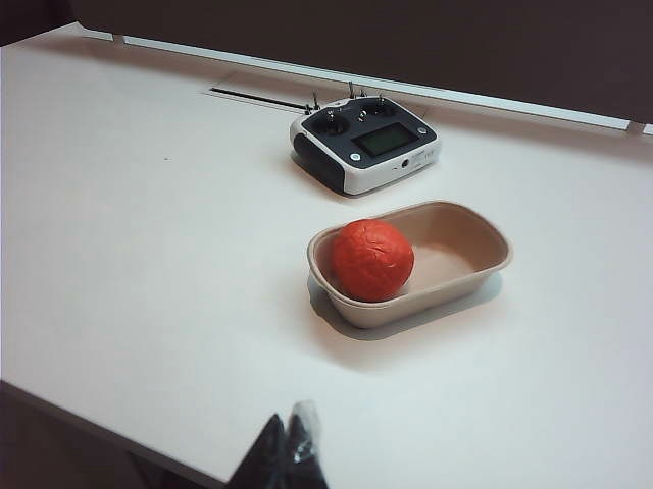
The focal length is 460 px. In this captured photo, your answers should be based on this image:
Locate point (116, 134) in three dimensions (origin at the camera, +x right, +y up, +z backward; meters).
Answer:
(-0.316, 0.159, -0.683)

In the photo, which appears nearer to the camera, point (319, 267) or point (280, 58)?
point (319, 267)

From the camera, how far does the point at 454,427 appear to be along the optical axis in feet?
1.138

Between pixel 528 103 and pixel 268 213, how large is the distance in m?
0.508

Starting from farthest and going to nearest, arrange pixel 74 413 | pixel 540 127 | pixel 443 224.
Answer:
1. pixel 540 127
2. pixel 443 224
3. pixel 74 413

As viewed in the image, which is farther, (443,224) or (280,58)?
(280,58)

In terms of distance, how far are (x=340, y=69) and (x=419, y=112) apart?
0.175 meters

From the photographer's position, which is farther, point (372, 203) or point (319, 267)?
point (372, 203)

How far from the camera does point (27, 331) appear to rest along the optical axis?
1.330 feet

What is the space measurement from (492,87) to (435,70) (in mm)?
96

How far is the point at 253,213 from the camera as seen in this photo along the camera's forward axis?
1.785 feet

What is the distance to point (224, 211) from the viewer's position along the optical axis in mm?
545

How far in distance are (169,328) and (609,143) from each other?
2.184 ft

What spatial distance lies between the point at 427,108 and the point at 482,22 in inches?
5.78

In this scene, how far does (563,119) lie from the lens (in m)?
0.752

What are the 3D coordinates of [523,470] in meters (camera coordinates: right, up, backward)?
(0.133, -0.158, -0.324)

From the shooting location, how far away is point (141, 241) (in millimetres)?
499

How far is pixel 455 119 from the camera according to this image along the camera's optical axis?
747mm

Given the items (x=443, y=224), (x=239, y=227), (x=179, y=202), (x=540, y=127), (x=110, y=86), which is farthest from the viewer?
(x=110, y=86)

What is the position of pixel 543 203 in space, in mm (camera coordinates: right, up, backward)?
(259, 49, -572)

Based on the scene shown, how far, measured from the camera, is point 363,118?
61.9cm

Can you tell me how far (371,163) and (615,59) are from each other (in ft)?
1.323

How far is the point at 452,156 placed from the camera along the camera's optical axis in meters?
0.657
